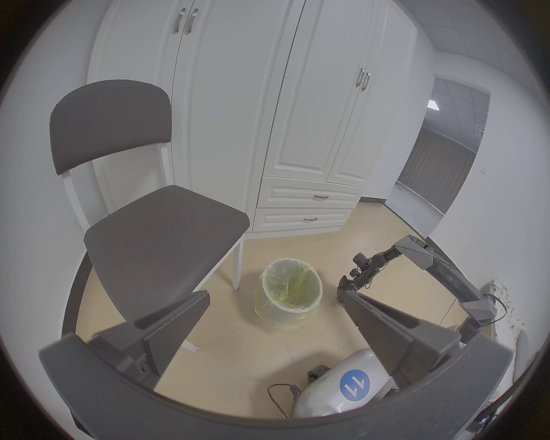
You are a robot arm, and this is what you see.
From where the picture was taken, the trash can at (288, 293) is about 62.7 centimeters away.
